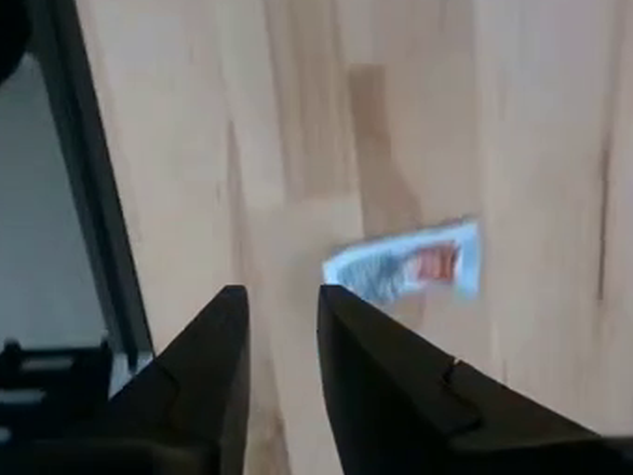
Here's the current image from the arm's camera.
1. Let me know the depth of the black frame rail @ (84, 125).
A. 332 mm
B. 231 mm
B. 231 mm
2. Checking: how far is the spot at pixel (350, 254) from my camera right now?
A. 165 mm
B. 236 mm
B. 236 mm
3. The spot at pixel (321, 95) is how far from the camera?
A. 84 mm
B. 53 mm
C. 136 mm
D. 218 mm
D. 218 mm
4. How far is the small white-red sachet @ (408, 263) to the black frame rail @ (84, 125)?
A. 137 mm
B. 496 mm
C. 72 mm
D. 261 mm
A. 137 mm
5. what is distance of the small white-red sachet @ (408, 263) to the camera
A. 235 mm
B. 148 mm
A. 235 mm
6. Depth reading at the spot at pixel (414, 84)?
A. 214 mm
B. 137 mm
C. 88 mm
A. 214 mm
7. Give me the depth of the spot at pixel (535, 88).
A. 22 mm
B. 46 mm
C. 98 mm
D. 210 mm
D. 210 mm
